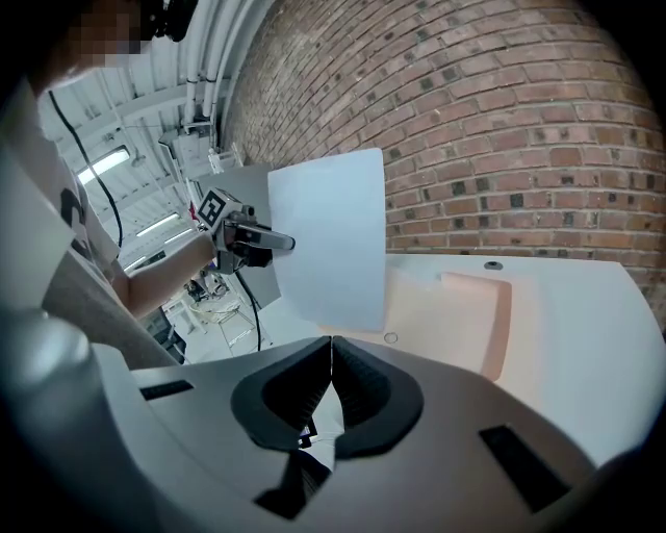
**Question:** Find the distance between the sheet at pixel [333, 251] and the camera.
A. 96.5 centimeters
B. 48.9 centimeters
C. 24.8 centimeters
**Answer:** C. 24.8 centimeters

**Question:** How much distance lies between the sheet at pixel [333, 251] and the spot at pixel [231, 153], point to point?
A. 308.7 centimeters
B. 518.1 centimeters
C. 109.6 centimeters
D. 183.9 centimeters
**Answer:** D. 183.9 centimeters

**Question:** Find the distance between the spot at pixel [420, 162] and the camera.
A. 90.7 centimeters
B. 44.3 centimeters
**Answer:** B. 44.3 centimeters

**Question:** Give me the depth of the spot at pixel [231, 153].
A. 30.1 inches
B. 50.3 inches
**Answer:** B. 50.3 inches

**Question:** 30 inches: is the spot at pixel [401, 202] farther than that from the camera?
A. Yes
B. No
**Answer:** B. No

